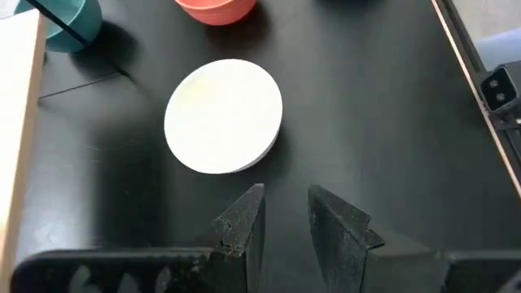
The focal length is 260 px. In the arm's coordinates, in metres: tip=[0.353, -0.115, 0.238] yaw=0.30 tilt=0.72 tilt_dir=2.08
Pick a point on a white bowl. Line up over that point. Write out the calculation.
White bowl: at (223, 116)
Spot straight below the gripper: (306, 229)
Gap right in the image ≈ -0.095 m
Gap up in the image ≈ 0.136 m
Image right, in the arm's axes = (cos(yaw), sin(yaw)) = (cos(0.30), sin(0.30)) = (0.955, 0.296)
Image up, in the arm's axes = (-sin(yaw), cos(yaw)) = (-0.296, 0.955)
Move = gap right × image right + gap up × image up = -0.095 × (0.955, 0.296) + 0.136 × (-0.296, 0.955) = (-0.131, 0.102) m
Goal = tip + move = (0.353, -0.115) + (-0.131, 0.102) = (0.222, -0.013) m
Length of the move = √((-0.131)² + 0.102²) = 0.166 m
Already lined up (within 0.02 m)? 0.166 ≥ 0.02, so no
